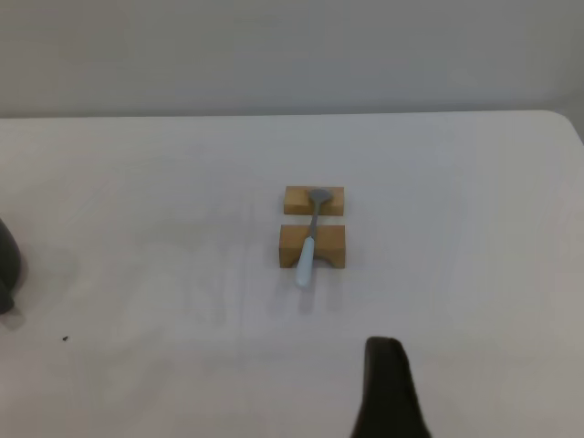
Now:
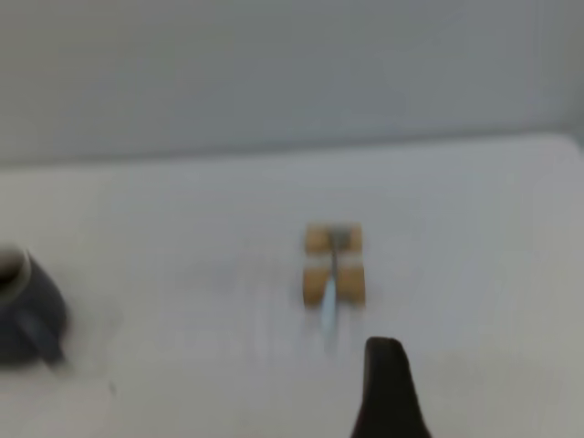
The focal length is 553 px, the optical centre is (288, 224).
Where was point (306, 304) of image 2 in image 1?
[281, 265]
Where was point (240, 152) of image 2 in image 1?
[220, 107]
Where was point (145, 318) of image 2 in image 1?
[107, 273]
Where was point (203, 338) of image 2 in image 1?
[169, 296]
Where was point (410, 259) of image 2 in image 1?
[394, 224]
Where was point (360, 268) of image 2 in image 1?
[342, 229]
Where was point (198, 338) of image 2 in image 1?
[163, 295]
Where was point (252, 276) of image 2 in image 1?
[225, 234]
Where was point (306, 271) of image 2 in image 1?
[283, 230]
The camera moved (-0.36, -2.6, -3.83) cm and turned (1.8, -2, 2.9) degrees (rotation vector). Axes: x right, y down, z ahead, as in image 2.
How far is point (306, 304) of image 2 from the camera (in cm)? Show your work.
Match in image 1: (281, 265)
Lens distortion: small
Without the rotation = (281, 265) rotated by (-1.8, 2, -2.9) degrees = (303, 282)
Disparity in y = 282 − 304 = -22 px
Pixels from centre = 282 − 224 = 58 px
Depth = (focal length × move down − pixels from centre × move ahead) / disparity = (553 × (-2.6) − 58 × (-3.83)) / (-22) = (-1437.8 − (-222.14)) / (-22) = -1215.66 / (-22) = 55.3 cm
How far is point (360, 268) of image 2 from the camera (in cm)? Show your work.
Match in image 1: (342, 229)
Lens distortion: small
Without the rotation = (342, 229) rotated by (-1.8, 2, -2.9) degrees = (362, 243)
Disparity in y = 243 − 268 = -25 px
Pixels from centre = 243 − 224 = 19 px
Depth = (focal length × move down − pixels from centre × move ahead) / disparity = (553 × (-2.6) − 19 × (-3.83)) / (-25) = (-1437.8 − (-72.77)) / (-25) = -1365.03 / (-25) = 54.6 cm
